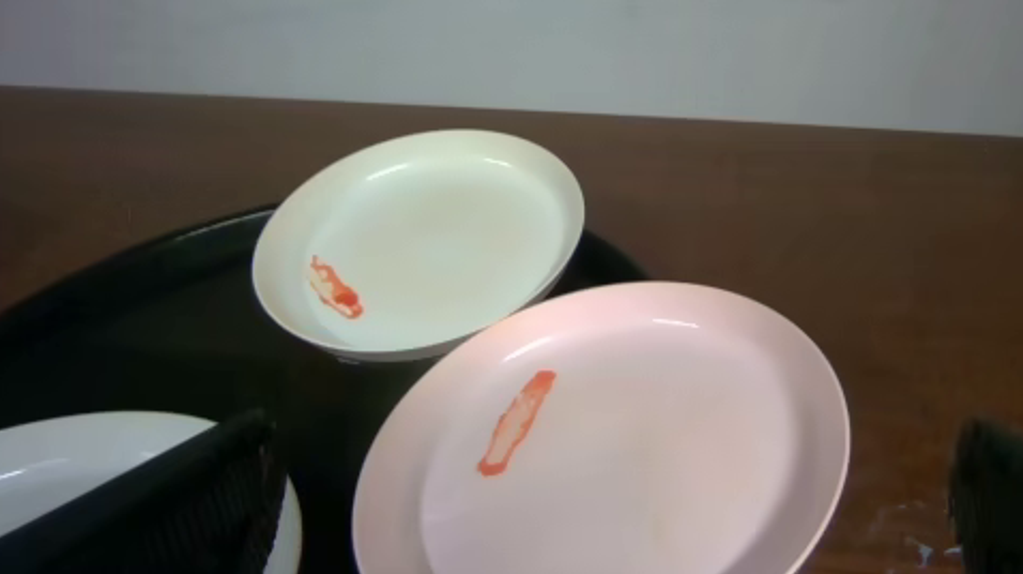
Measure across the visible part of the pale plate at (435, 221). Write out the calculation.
Physical size ≈ 18.1 cm
Edges: (277, 322), (557, 161)
Apparent size = √((557 - 277)² + (322 - 161)²) = 323 px
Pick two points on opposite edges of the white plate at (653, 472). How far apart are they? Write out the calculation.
Physical size ≈ 18.8 cm
Edges: (379, 432), (848, 432)
Apparent size = 848 - 379 = 469 px
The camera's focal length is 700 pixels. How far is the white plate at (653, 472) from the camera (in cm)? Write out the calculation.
Distance = focal length × physical size / apparent size = 700 × 18.8 / 469 = 28.1 cm
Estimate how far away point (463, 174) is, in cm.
46.0
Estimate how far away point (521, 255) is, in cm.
40.1
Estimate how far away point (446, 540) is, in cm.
25.7
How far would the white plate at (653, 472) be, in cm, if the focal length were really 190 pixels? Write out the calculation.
Distance = focal length × physical size / apparent size = 190 × 18.8 / 469 = 7.6 cm
